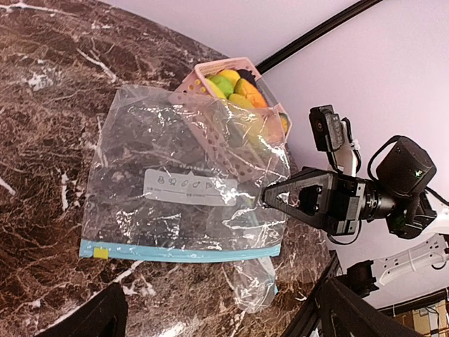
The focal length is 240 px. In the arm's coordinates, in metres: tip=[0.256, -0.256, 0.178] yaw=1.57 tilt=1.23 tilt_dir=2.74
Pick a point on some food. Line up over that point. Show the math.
Food: at (243, 88)
Going straight down, the gripper lands at: (93, 298)
Offset right in the image: about 0.147 m
Offset up in the image: about 0.372 m
Image right, in the arm's axes = (cos(yaw), sin(yaw)) = (cos(1.57), sin(1.57)) = (0.001, 1.000)
Image up, in the arm's axes = (-sin(yaw), cos(yaw)) = (-1.000, 0.001)
Move = offset right * image right + offset up * image up = 0.147 * (0.001, 1.000) + 0.372 * (-1.000, 0.001) = (-0.372, 0.147) m
Goal = tip + move = (0.256, -0.256) + (-0.372, 0.147) = (-0.116, -0.109) m
Distance to move = sqrt((-0.372)^2 + 0.147^2) = 0.400 m
Lined up before the move (within 0.02 m)? 0.400 >= 0.02, so no
